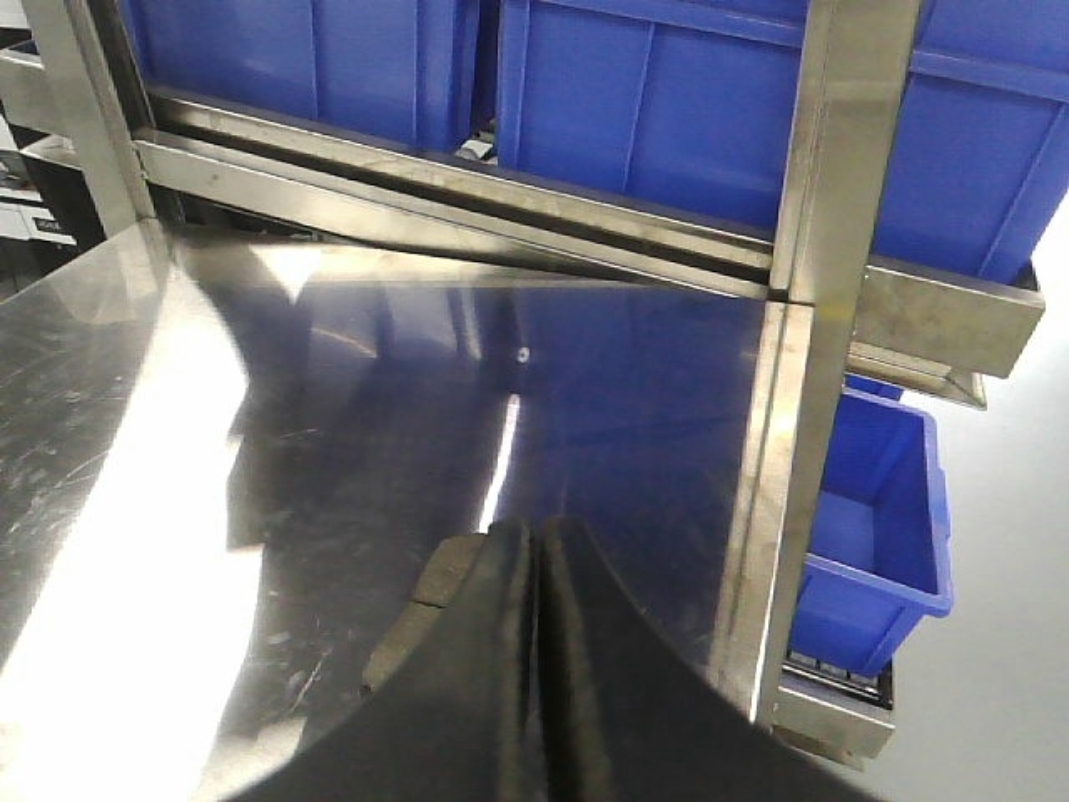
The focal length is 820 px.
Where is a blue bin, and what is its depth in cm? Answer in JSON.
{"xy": [859, 592], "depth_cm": 93.9}
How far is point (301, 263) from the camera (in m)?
0.700
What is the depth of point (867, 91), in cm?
52.0
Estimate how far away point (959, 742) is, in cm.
118.7
